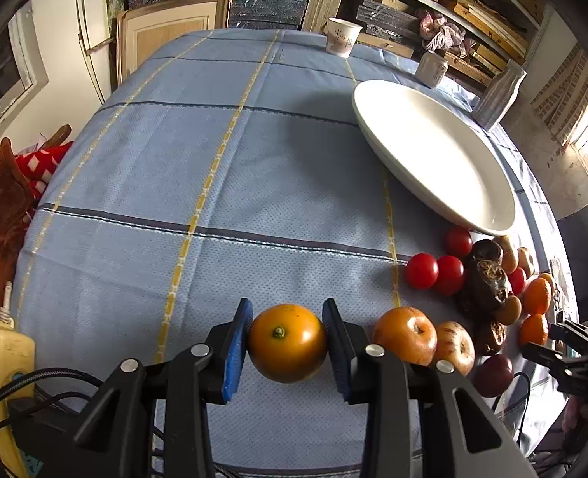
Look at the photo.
Query: Is point (369, 377) further back in the scene than point (285, 259)? Write 1 for yes and 0 for no.
Result: 0
Query: What's the depth to point (381, 426)? Give it in m. Number only.
Result: 0.044
Query: If I drew a straight line from point (369, 377) to point (288, 391), how long would it be? Give it in m. Number only.
Result: 0.079
Query: Find the distance between point (266, 440) and point (242, 233). Give it in m. Number only.
Result: 0.142
Query: How far away does point (203, 122) sit from the point where this was shot? Give it in m. Number only.
Result: 0.220
Query: Give me the range from the camera to point (288, 391). Give it in m. Number only.
Result: 0.124
Query: I'd like the distance from the camera to point (266, 440). Give it in m. Number only.
Result: 0.106
